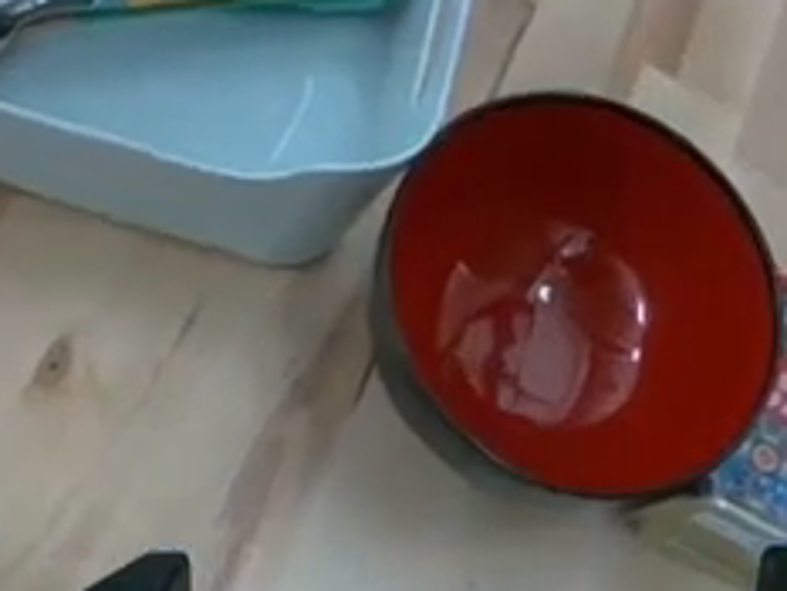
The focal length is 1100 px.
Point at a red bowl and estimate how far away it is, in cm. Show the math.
Location: (575, 275)
Edges: (420, 157), (740, 431)
Size in the image = √((740 - 420)² + (431 - 157)²) = 421 px
Physical size ≈ 11.2 cm
Depth = focal length × physical size / size in the image = 1100 × 11.2 / 421 = 29.3 cm
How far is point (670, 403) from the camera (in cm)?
30.5
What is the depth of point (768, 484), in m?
0.309
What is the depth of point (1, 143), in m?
0.291
